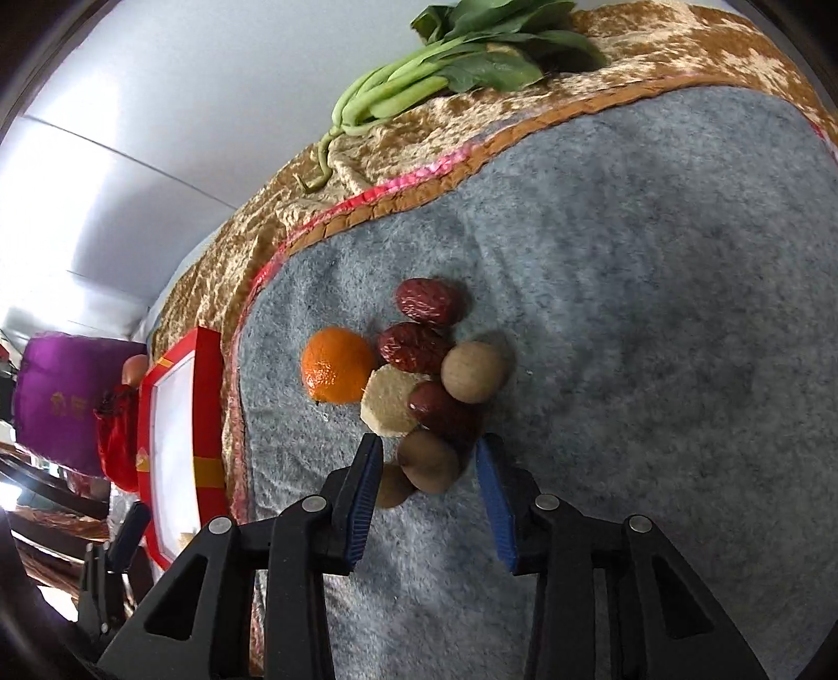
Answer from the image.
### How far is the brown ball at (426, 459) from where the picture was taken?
Roughly 11.7 cm.

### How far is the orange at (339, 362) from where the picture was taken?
Roughly 13.5 cm.

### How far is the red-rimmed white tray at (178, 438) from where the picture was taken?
Roughly 27.9 cm.

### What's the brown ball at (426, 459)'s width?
2.6 cm

